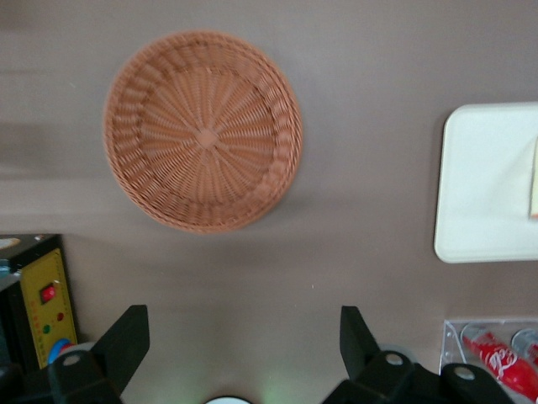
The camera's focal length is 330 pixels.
How far ahead of the fingertips is the basket at (204, 131), measured along the gripper's pointing direction? Use a full sentence.
Projected onto the approach axis, the distance from the fingertips to the basket at (204, 131) comes to 38.1 cm.
With respect to the gripper, is the basket at (204, 131) located on the left or on the right? Use a full sentence.
To line up with the basket at (204, 131), the gripper must shift left.
I'd like to know the vertical offset, gripper frame, from my fingers' line to the basket at (204, 131). Use a full sentence.
The up/down move of the end effector in its own frame that lines it up with the basket at (204, 131) is 11.0 cm up.
